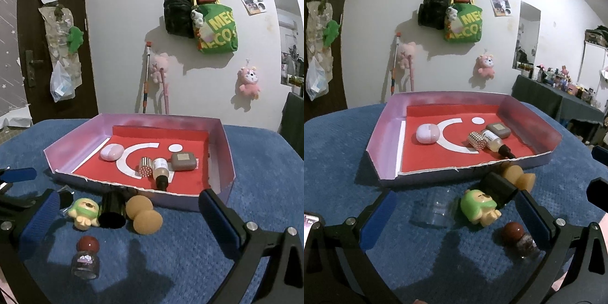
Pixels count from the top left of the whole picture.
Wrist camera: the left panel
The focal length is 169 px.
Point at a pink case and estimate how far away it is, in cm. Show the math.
Pixel: (111, 152)
Opposite edges: (99, 152), (122, 152)
Size in the image = 122 - 99 = 23 px
Actual size ≈ 5.0 cm
Depth = focal length × actual size / size in the image = 169 × 5.0 / 23 = 36.7 cm
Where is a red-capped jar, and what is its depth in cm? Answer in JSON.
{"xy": [87, 256], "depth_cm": 14.7}
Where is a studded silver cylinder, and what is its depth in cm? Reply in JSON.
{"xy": [146, 167], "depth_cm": 29.7}
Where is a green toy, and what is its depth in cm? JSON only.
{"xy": [85, 212], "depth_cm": 20.2}
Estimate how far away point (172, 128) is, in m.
0.403
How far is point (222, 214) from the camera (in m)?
0.075
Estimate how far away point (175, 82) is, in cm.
132.3
